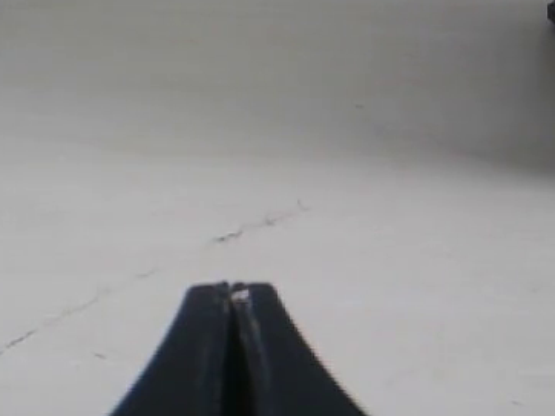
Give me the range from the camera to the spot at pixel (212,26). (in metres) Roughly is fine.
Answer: 0.54
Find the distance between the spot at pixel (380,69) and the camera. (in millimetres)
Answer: 508
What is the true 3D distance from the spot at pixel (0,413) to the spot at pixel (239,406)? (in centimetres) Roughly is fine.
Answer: 22
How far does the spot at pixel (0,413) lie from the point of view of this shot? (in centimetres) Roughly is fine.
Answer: 29
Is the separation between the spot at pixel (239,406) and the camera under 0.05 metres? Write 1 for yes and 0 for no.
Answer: 0
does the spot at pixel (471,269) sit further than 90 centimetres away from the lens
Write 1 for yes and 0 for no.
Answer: 0
